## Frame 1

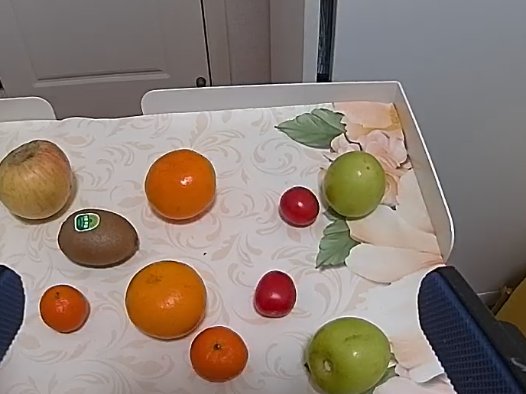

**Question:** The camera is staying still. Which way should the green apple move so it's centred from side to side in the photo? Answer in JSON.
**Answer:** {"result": "left"}

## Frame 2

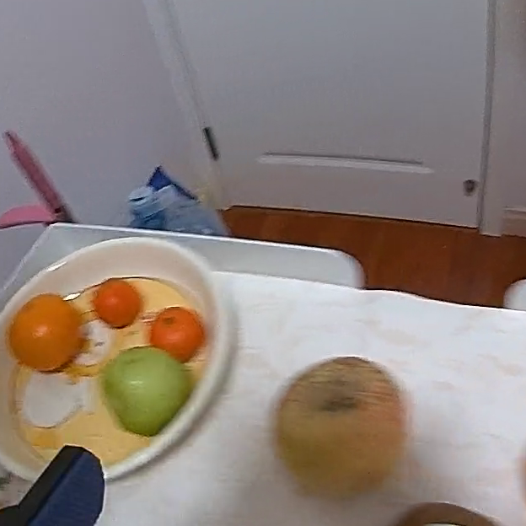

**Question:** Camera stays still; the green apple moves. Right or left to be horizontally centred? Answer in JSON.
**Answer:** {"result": "right"}

